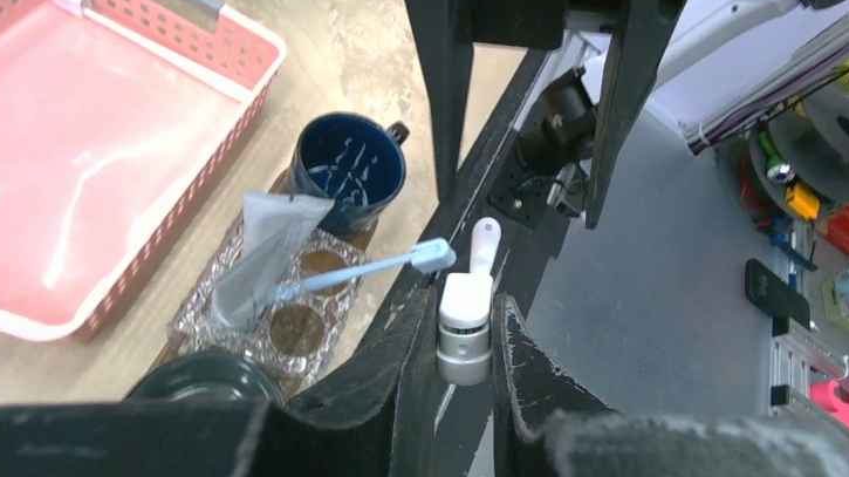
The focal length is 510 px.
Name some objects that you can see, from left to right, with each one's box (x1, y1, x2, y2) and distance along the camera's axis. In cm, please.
- dark green cup: [125, 350, 283, 404]; 31.4 cm
- clear plastic tube: [212, 191, 334, 331]; 30.0 cm
- dark blue mug: [287, 113, 409, 239]; 45.8 cm
- black case: [745, 259, 810, 328]; 77.2 cm

